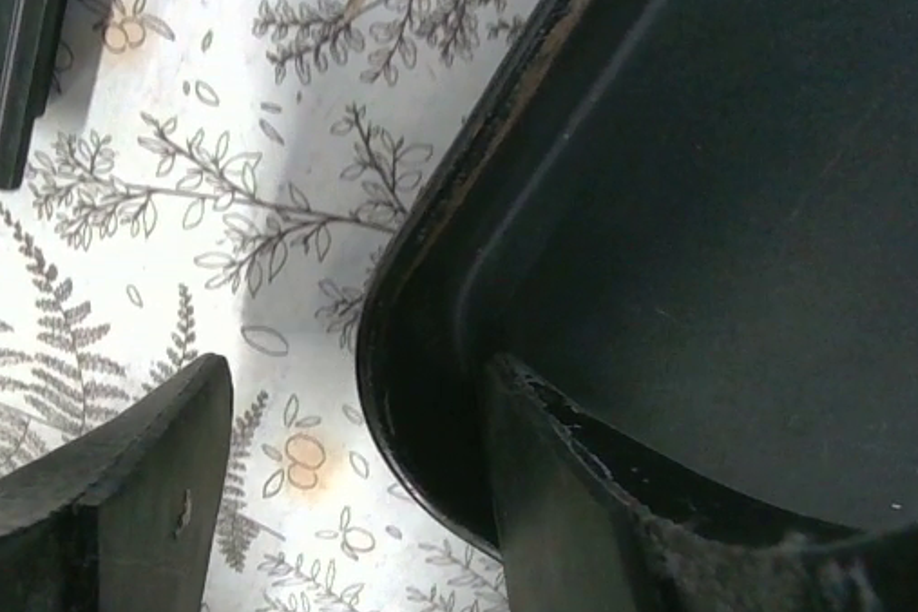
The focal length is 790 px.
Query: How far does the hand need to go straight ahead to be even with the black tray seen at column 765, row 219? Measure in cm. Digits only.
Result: 0.9
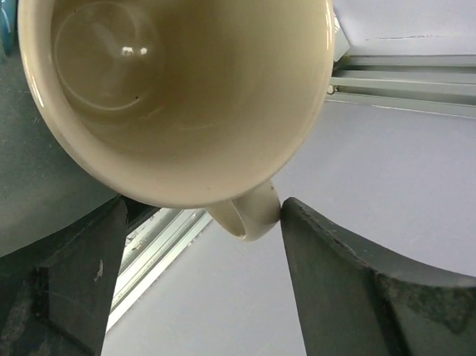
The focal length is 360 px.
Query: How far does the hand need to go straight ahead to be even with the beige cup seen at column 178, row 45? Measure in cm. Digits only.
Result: 9.1
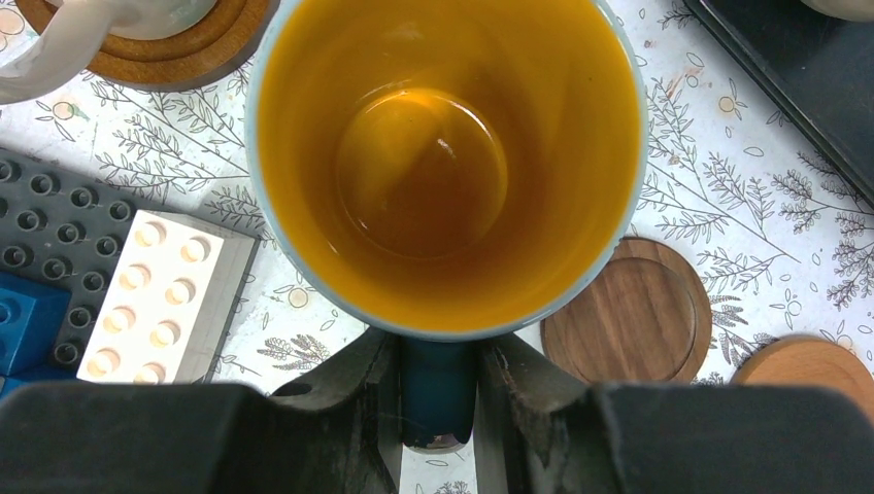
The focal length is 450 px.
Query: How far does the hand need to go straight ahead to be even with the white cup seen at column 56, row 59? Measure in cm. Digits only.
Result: 3.8
